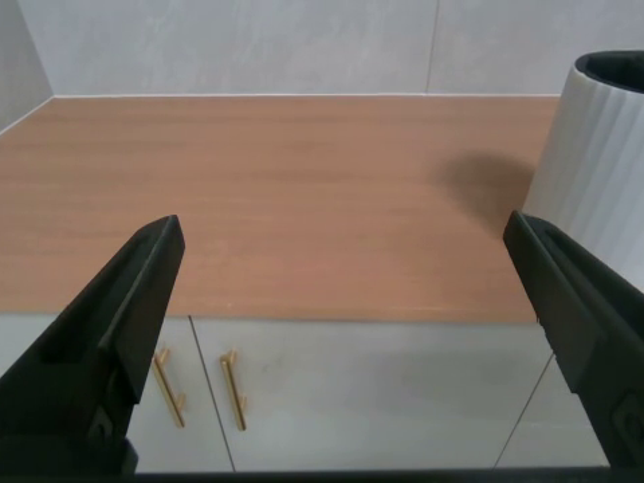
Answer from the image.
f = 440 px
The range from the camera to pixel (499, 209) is 54.3 centimeters.
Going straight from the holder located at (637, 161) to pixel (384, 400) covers 36.5 centimeters.
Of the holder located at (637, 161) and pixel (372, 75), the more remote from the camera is pixel (372, 75).
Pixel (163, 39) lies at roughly 82.0 centimeters from the camera.
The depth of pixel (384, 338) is 45.3 centimeters.
